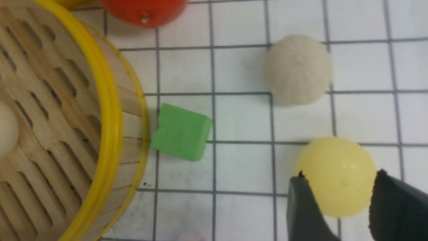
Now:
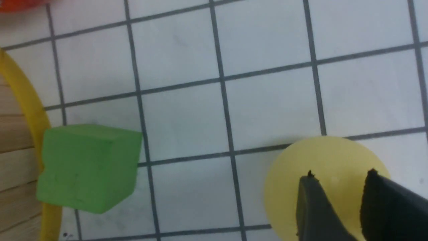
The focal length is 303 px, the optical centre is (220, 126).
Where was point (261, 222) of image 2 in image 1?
[286, 190]
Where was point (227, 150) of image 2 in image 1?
[270, 140]
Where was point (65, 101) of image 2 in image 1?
[160, 91]
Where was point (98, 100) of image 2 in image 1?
[184, 94]
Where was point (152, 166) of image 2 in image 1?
[216, 144]
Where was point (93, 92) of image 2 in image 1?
[181, 88]
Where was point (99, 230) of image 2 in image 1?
[169, 184]
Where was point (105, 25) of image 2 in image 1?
[197, 47]
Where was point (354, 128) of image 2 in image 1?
[352, 135]
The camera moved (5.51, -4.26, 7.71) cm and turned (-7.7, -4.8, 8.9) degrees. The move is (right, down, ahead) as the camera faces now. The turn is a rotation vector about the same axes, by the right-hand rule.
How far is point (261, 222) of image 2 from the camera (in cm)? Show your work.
Match in image 1: (286, 190)
Lens distortion: small
Corrected for the turn = (286, 190) rotated by (7.7, 4.8, -8.9) degrees = (318, 137)
Disparity in y = 137 - 222 = -85 px
Pixels from centre = 137 - 126 = 11 px
Depth = (focal length * move down - pixels from centre * move ahead) / disparity = (303 * (-4.26) - 11 * 7.71) / (-85) = (-1290.78 - 84.81) / (-85) = -1375.59 / (-85) = 16.2 cm
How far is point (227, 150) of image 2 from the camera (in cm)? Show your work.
Match in image 1: (270, 140)
Lens distortion: small
Corrected for the turn = (270, 140) rotated by (7.7, 4.8, -8.9) degrees = (295, 89)
Disparity in x = 295 - 227 = 68 px
Pixels from centre = 295 - 220 = 75 px
Depth = (focal length * move right - pixels from centre * move ahead) / disparity = (303 * 5.51 - 75 * 7.71) / 68 = (1669.53 - 578.25) / 68 = 1091.28 / 68 = 16.0 cm
